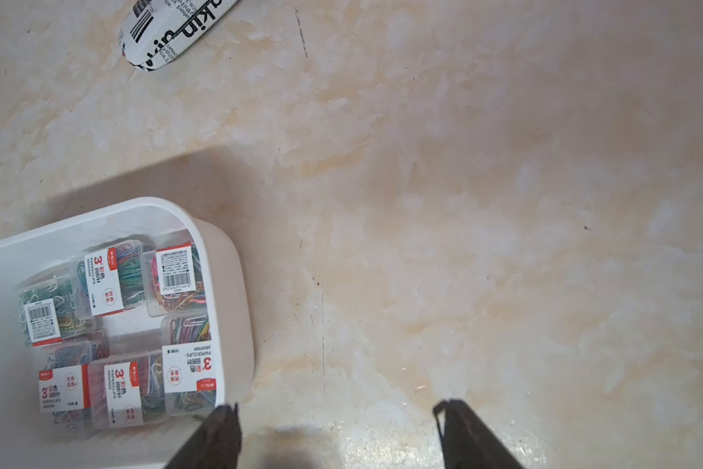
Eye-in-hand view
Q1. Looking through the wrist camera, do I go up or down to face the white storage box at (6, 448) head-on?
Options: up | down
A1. down

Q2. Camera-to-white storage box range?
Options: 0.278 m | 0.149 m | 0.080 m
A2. 0.278 m

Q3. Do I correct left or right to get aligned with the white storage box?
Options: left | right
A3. left

